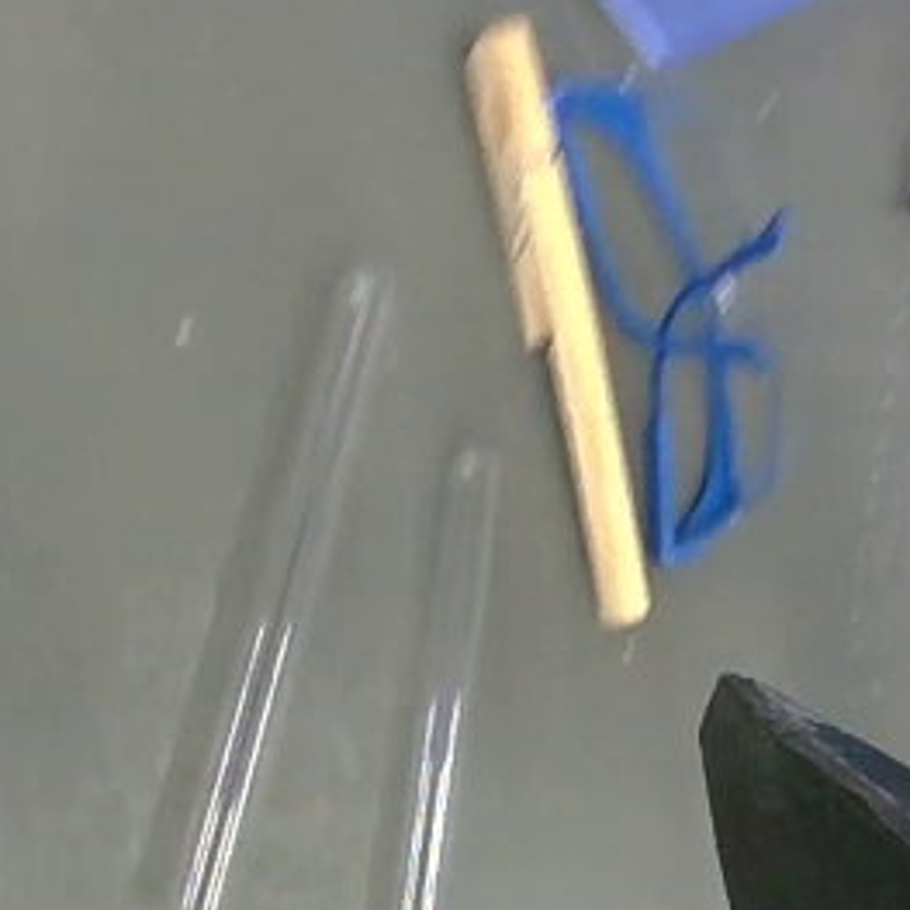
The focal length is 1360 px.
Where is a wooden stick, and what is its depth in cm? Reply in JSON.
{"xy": [513, 122], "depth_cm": 39.2}
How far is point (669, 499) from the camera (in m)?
0.416
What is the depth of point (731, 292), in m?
0.447
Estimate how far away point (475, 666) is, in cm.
38.8
